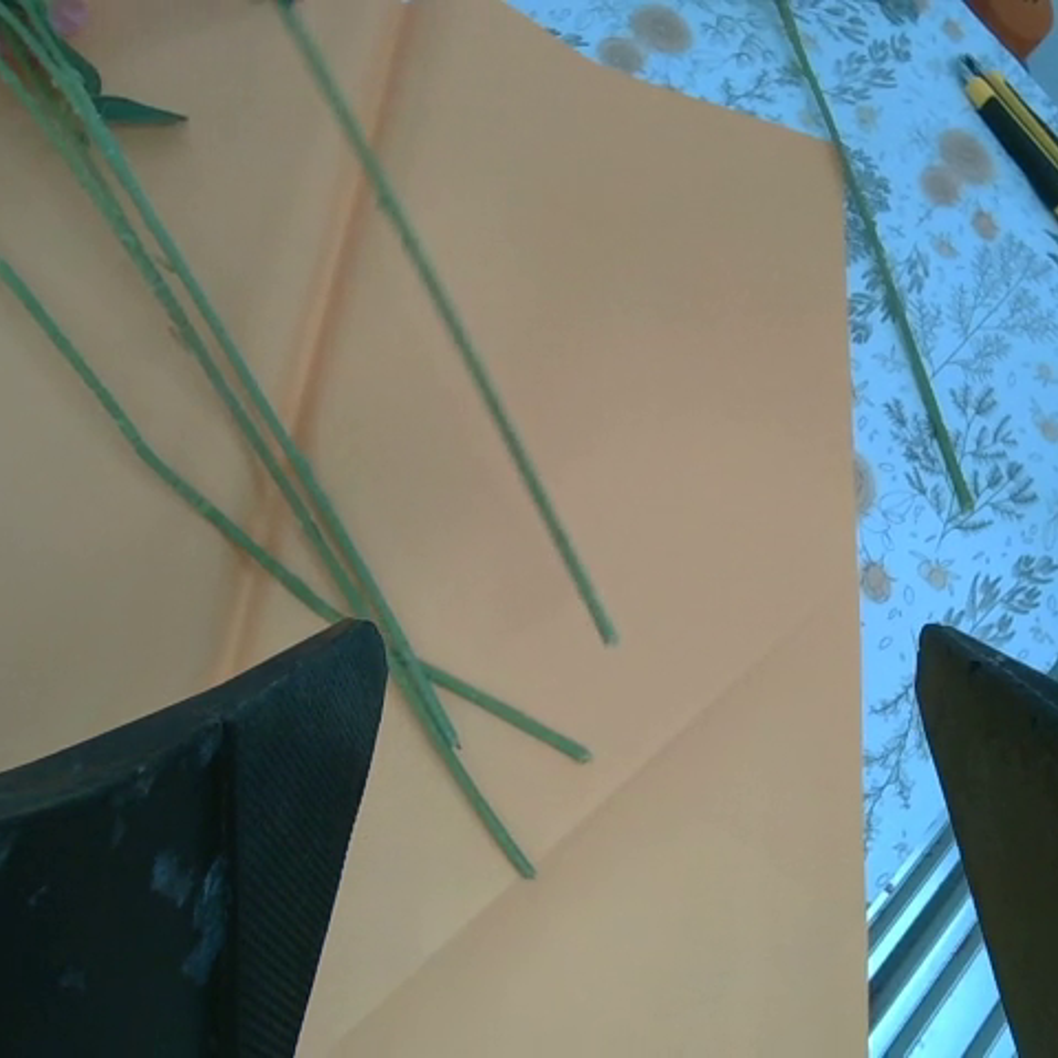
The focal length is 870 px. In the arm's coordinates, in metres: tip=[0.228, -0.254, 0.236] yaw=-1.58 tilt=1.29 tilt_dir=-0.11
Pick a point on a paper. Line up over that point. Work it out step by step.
Paper: pixel (635, 241)
Going straight down, the gripper lands at: (476, 785)
Gap right in the image ~ 0.062 m
Gap up in the image ~ 0.284 m
Image right, in the arm's axes = (cos(yaw), sin(yaw)) = (cos(-1.58), sin(-1.58)) = (-0.009, -1.000)
Image up, in the arm's axes = (-sin(yaw), cos(yaw)) = (1.000, -0.009)
Move = gap right * image right + gap up * image up = 0.062 * (-0.009, -1.000) + 0.284 * (1.000, -0.009) = (0.283, -0.065) m
Target = tip + move = (0.228, -0.254) + (0.283, -0.065) = (0.511, -0.319) m
Distance to move = sqrt(0.283**2 + (-0.065)**2) = 0.290 m
Lined up to begin with (within 0.02 m)? 0.290 >= 0.02, so no
